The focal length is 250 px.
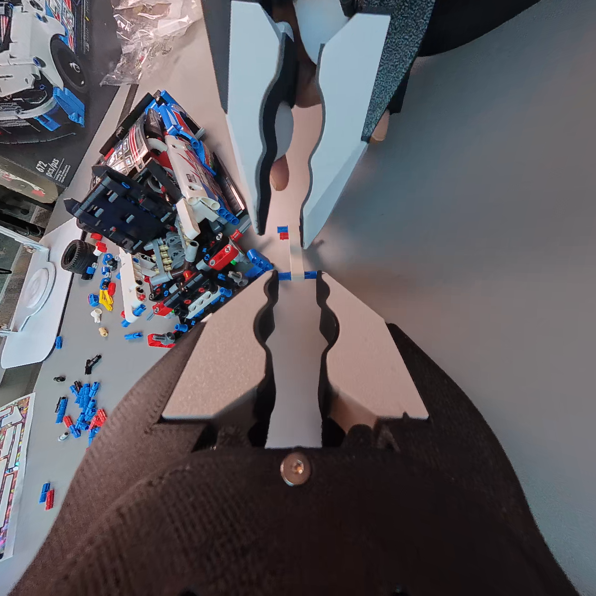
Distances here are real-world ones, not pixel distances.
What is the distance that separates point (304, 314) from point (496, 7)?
0.735 feet

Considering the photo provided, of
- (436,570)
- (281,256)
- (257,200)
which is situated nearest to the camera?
(436,570)

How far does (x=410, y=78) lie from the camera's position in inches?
7.15

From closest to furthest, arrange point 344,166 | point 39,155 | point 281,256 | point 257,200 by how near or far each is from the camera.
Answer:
1. point 344,166
2. point 257,200
3. point 281,256
4. point 39,155

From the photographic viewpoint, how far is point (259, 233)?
16.2cm

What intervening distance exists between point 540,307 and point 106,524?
0.167 metres

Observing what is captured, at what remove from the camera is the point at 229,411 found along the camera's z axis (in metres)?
0.065

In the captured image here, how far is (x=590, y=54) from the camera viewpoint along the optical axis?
0.133 meters

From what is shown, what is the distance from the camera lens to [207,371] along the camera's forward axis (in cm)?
7.5

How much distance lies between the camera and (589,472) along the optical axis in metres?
0.097

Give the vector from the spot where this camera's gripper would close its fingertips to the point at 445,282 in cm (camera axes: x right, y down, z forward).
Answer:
(8.1, 0.6, -1.5)

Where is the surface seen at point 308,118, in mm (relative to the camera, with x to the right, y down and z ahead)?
(9, -157, 219)

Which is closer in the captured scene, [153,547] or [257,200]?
[153,547]

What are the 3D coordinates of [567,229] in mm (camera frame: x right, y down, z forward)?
(128, -33, 119)

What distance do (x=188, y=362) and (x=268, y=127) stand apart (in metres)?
0.124

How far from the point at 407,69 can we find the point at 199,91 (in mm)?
333

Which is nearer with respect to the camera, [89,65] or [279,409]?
[279,409]

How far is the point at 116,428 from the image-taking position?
6.1cm

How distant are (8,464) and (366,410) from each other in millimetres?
434

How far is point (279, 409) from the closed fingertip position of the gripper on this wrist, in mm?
88

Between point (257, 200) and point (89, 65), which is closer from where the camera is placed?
point (257, 200)

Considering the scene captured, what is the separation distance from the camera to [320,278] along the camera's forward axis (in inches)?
4.88

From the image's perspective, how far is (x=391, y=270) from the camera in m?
0.153

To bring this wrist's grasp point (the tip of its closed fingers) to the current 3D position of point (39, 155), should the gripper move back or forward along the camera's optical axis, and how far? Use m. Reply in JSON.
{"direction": "forward", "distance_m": 0.270}

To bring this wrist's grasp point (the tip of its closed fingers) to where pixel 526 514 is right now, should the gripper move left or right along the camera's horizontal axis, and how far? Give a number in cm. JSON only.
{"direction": "right", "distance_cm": 4.3}

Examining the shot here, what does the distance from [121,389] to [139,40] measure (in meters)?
0.523

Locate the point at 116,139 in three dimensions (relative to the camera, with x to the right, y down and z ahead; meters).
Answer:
(-0.201, -0.176, 0.277)
